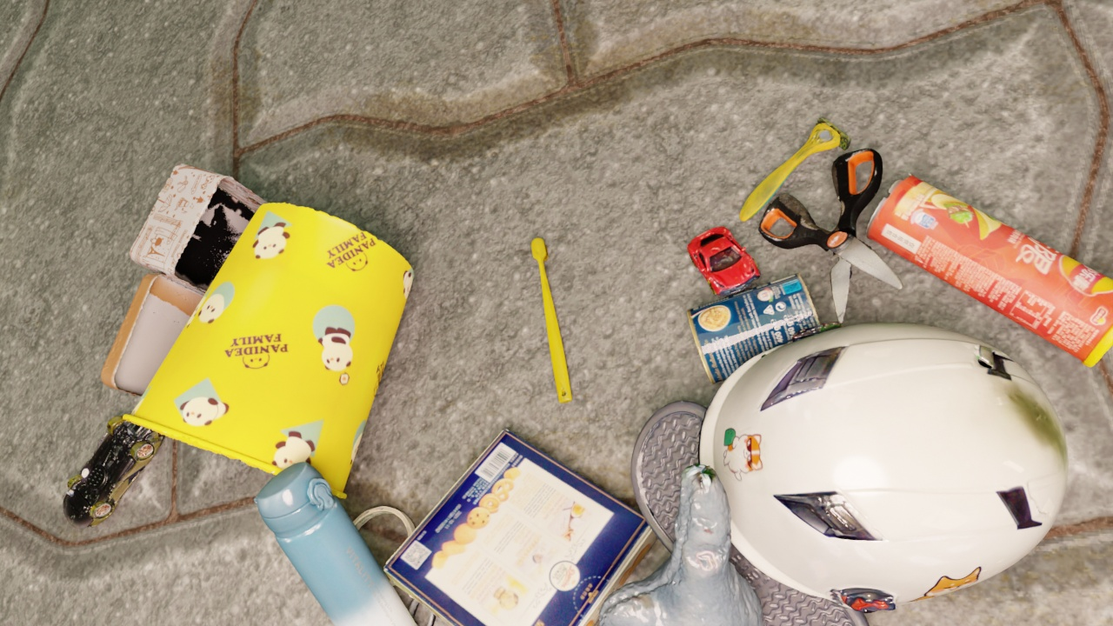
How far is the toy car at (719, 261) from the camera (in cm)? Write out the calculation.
Opposite edges: (702, 232), (743, 290)
Physical span across the line of sight ≈ 6.9 cm
Span in the image = √((743 − 702)² + (290 − 232)²) = 71 px
Focal length ≈ 800 px
Depth = focal length × physical span ÷ span in the image = 800 × 6.9 ÷ 71 = 77.7 cm
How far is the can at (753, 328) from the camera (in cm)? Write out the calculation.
Opposite edges: (697, 349), (814, 307)
Physical span across the line of sight ≈ 11.7 cm
Span in the image = √((814 − 697)² + (349 − 307)²) = 124 px
Depth = focal length × physical span ÷ span in the image = 800 × 11.7 ÷ 124 = 75.5 cm
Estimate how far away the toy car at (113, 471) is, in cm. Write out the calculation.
Opposite edges: (141, 425), (73, 523)
Physical span across the line of sight ≈ 14.7 cm
Span in the image = √((141 − 73)² + (523 − 425)²) = 119 px
Depth = focal length × physical span ÷ span in the image = 800 × 14.7 ÷ 119 = 98.8 cm
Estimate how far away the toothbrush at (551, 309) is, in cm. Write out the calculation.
Opposite edges: (536, 237), (565, 403)
Physical span across the line of sight ≈ 18.2 cm
Span in the image = √((565 − 536)² + (403 − 237)²) = 169 px
Depth = focal length × physical span ÷ span in the image = 800 × 18.2 ÷ 169 = 86.2 cm
